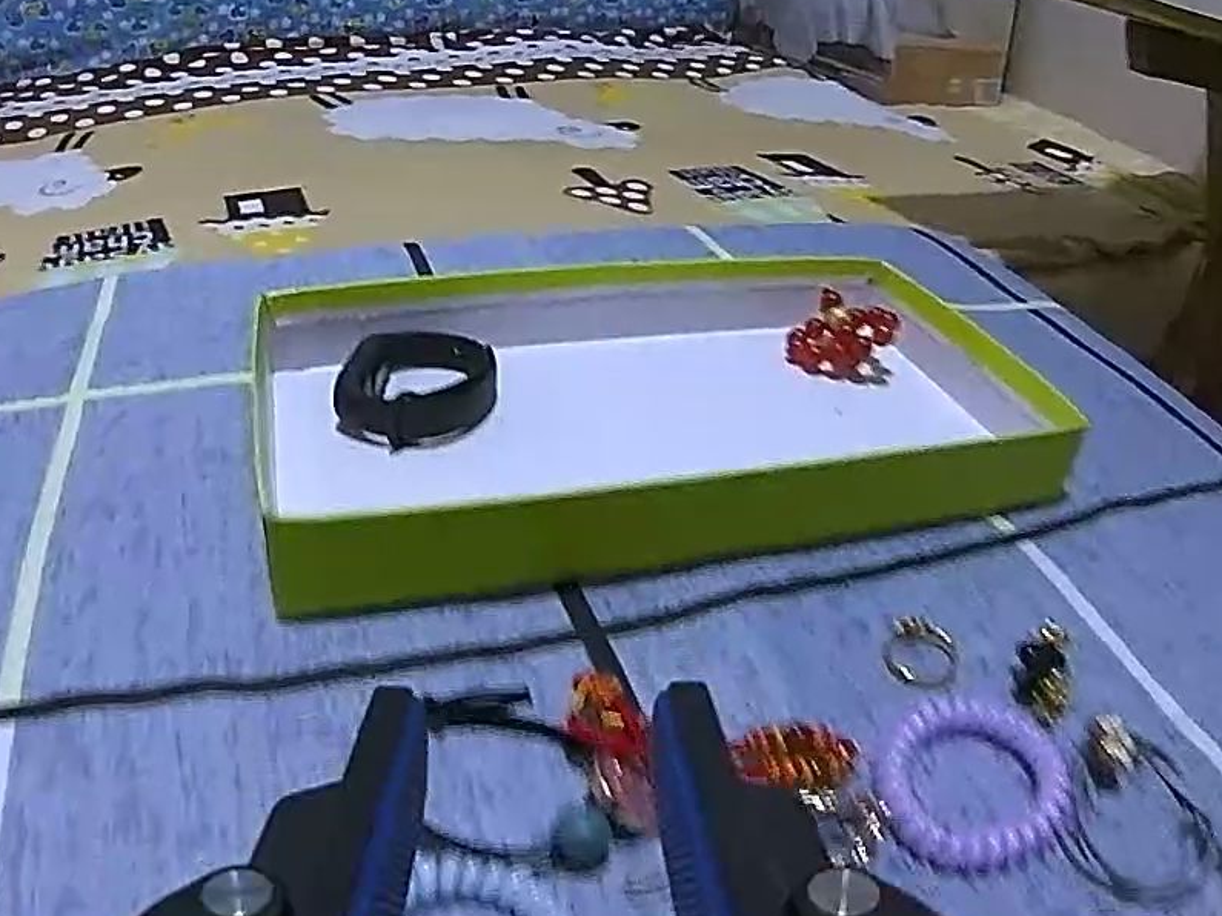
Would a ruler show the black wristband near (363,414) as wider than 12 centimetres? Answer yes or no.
no
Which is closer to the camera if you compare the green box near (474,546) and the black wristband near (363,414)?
the green box
